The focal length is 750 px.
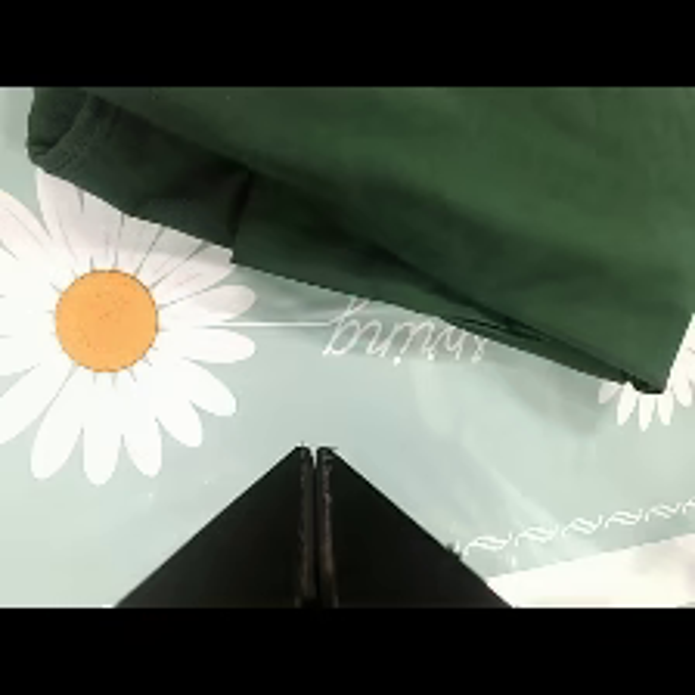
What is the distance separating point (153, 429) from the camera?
0.964 feet

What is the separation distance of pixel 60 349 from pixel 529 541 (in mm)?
265

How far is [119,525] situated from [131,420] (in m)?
0.04

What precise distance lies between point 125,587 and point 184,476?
49mm

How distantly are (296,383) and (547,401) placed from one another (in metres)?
0.15

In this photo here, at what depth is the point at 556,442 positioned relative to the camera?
40.6cm

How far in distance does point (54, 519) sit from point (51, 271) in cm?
9.2

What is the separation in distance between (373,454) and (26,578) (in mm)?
156

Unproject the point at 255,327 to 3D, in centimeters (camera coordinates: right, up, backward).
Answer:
(-2.8, 1.3, -31.1)

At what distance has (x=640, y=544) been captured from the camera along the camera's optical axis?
1.476 feet

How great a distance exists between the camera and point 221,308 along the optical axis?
0.995 ft

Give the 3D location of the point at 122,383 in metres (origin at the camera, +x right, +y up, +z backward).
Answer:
(-0.077, -0.009, -0.286)

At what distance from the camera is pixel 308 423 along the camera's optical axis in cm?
32.8

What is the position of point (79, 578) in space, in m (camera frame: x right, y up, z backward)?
(-0.093, -0.084, -0.285)

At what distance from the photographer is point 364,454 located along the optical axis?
0.34 m

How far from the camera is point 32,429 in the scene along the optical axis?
271 millimetres

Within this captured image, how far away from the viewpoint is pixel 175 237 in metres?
0.29

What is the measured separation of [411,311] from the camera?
1.151 feet
